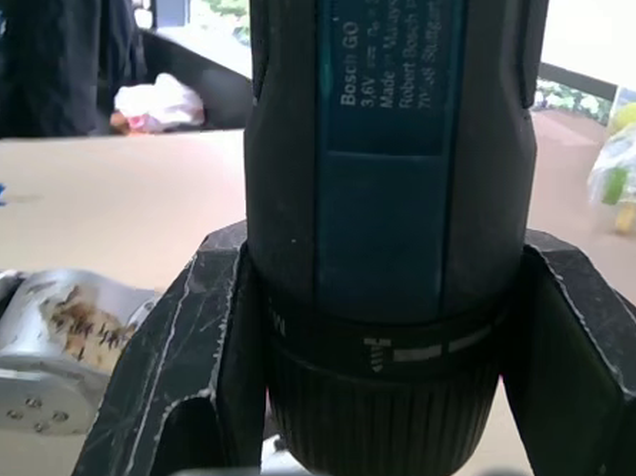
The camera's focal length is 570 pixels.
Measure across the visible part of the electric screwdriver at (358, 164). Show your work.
Actual size ≈ 3.5 cm
Edge pixels: (246, 164), (532, 166)
Apparent size = √((532 - 246)² + (166 - 164)²) = 286 px
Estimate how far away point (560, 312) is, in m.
0.066
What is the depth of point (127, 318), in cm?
23.3
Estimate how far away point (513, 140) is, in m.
0.064
